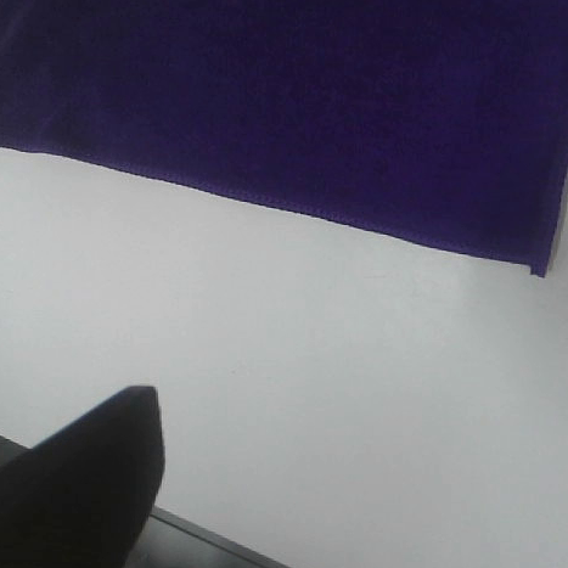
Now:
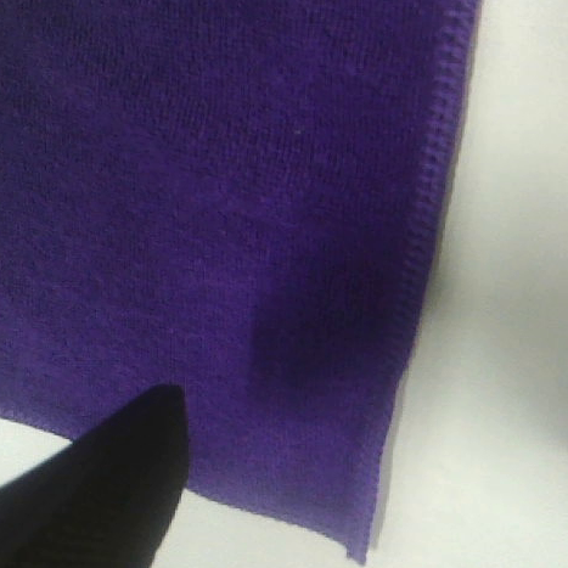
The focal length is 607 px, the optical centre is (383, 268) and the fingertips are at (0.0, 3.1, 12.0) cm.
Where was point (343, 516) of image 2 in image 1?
[531, 240]
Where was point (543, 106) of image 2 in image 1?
out of view
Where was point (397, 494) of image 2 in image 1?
out of view
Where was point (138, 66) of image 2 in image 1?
out of view
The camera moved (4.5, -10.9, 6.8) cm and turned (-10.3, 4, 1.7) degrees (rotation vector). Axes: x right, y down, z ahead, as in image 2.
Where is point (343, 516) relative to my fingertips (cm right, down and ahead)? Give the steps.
Match in image 1: (531, 240)
Lens distortion: small
Corrected for the turn = (531, 240) rotated by (10.3, -4, -1.7) degrees = (487, 126)
Shift in y = 126 − 516 = -390 px
Pixels from centre = 126 − 268 = -142 px
Depth = (focal length × move down − pixels from centre × move ahead) / shift = (607 × (-10.9) − (-142) × 6.8) / (-390) = (-6616.3 − (-965.6)) / (-390) = -5650.7 / (-390) = 14.5 cm
Right of the camera = (x − centre x) × depth / focal length = (343 − 383) × 14.5 / 607 = -1.0 cm
Down from the camera = (y − centre y) × depth / focal length = (516 − 268) × 14.5 / 607 = 5.9 cm
Offset = (right, down, depth) − fingertips = (-1.0, 5.9, 14.5) − (0.0, 3.1, 12.0) = (-1.0, 2.8, 2.5) cm
Would the fingertips close on that exact spot? no
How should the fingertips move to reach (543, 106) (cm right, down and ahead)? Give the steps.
Match in image 1: out of view, so can't triangulate
Estimated depth ≈ 10.4 cm
Right of the camera = (x − centre x) × depth / focal length = (543 − 383) × 10.4 / 607 = 2.7 cm
Down from the camera = (y − centre y) × depth / focal length = (106 − 268) × 10.4 / 607 = -2.8 cm
Offset = (right, down, depth) − fingertips = (2.7, -2.8, 10.4) − (0.0, 3.1, 12.0) = (2.7, -5.9, -1.6) cm
Would the fingertips close on that exact spot? no
